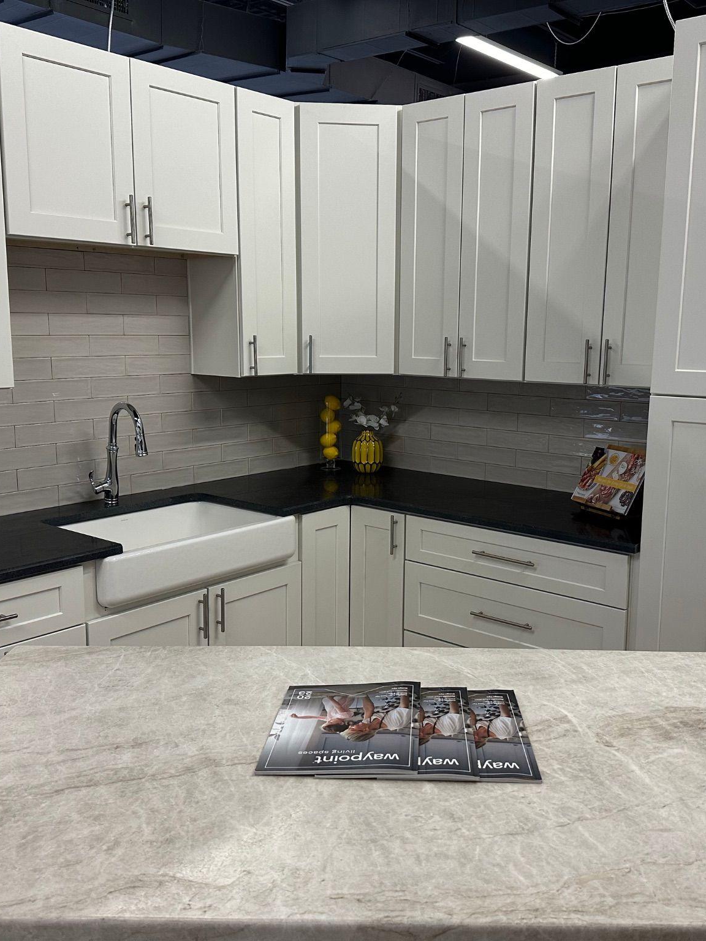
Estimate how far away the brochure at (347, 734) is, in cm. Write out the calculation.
Endpoints: (267, 735), (416, 734)
True span ≈ 24.2 cm
Apparent span = √((416 − 267)² + (735 − 734)²) = 149 px
Focal length ≈ 860 px
Depth = focal length × true span / apparent span = 860 × 24.2 / 149 = 139.7 cm
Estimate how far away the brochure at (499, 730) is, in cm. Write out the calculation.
Endpoints: (497, 690), (509, 781)
True span ≈ 14.8 cm
Apparent span = √((509 − 497)² + (781 − 690)²) = 92 px
Depth = focal length × true span / apparent span = 860 × 14.8 / 92 = 138.3 cm
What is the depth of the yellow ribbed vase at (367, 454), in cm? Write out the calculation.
Endpoints: (367, 430), (367, 474)
True span ≈ 21.1 cm
Apparent span = 474 − 430 = 44 px
Depth = focal length × true span / apparent span = 860 × 21.1 / 44 = 412.4 cm
